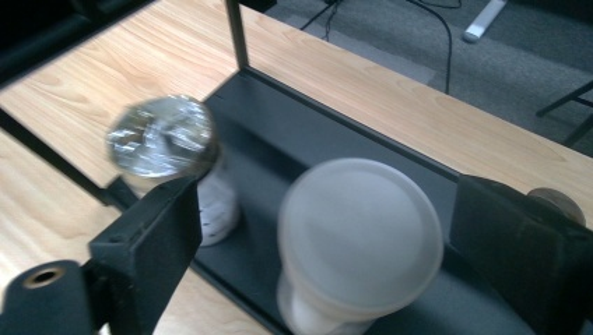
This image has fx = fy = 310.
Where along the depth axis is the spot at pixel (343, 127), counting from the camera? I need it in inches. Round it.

12 inches, roughly.

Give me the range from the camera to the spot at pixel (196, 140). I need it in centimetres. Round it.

The camera is 16 centimetres from the spot at pixel (196, 140).

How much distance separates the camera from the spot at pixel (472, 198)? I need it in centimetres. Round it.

9 centimetres from the camera.

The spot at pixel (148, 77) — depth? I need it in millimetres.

Maybe 363 millimetres.

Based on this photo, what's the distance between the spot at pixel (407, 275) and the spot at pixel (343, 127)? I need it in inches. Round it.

I get 9 inches.

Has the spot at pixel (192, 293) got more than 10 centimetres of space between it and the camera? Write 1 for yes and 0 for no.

1

